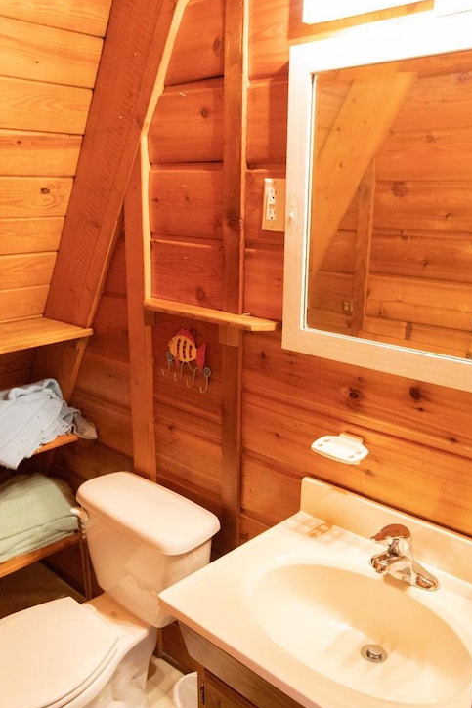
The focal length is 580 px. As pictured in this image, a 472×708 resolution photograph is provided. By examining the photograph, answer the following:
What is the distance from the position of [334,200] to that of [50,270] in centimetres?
113

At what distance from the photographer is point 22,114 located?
5.23 ft

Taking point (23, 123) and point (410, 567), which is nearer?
point (410, 567)

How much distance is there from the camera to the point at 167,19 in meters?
1.47

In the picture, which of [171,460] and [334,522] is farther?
[171,460]

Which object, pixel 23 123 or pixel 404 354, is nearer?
pixel 404 354

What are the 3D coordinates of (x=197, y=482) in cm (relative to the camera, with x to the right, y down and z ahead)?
(-12, 40, 177)

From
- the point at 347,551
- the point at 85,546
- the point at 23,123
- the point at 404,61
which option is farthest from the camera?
the point at 85,546

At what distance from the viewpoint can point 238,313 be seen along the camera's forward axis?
148cm

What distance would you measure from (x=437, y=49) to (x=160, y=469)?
1374 millimetres

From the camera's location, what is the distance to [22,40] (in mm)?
1483

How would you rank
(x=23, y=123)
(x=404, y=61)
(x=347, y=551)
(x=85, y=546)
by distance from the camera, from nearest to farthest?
(x=404, y=61)
(x=347, y=551)
(x=23, y=123)
(x=85, y=546)

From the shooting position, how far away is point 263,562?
1.27 m

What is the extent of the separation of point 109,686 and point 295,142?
1601 millimetres

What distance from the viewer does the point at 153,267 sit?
1.70 meters

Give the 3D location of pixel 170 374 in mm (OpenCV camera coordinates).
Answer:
(-197, 63, 1747)

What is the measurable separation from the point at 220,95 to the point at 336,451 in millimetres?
884

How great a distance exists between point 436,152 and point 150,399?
109 centimetres

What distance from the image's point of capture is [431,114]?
110cm

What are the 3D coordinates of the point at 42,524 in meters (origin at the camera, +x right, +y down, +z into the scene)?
(-0.69, 0.61, 2.05)

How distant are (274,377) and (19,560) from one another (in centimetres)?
119

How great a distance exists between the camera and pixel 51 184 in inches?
70.6

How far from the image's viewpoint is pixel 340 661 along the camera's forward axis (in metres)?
1.15
